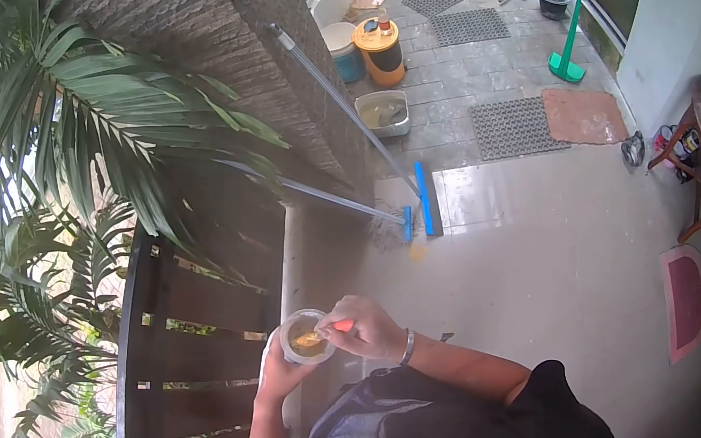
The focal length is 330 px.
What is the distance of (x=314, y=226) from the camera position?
1.518m

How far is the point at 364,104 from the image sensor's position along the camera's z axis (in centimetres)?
183.7

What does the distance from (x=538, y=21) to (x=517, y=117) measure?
40.74 inches

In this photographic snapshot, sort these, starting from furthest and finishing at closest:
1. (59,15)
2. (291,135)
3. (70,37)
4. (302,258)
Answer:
(302,258)
(291,135)
(59,15)
(70,37)

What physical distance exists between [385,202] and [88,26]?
1496mm

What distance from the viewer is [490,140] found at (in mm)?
1653

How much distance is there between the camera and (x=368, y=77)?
2093 millimetres

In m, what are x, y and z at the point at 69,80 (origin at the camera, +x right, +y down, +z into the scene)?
(-0.697, -0.333, 0.540)

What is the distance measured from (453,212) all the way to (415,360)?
49.50 inches

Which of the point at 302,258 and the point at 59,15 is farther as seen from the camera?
the point at 302,258

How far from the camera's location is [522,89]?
5.651ft

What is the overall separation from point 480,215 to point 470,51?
3.872ft

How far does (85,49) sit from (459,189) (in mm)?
1672

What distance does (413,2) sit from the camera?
7.477 feet

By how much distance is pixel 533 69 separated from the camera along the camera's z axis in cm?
176.5

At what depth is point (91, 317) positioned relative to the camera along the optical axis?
1.206 metres

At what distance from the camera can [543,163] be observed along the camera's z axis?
1.546 m

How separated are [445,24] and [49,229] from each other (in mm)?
2671

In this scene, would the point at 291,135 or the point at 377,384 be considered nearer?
the point at 377,384

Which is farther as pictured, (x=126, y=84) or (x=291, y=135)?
(x=291, y=135)

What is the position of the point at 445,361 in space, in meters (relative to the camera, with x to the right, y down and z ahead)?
(0.141, 0.207, 0.431)

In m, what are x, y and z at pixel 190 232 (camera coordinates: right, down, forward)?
(-0.389, 0.039, 0.743)

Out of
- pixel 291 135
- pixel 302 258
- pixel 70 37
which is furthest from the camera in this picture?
pixel 302 258
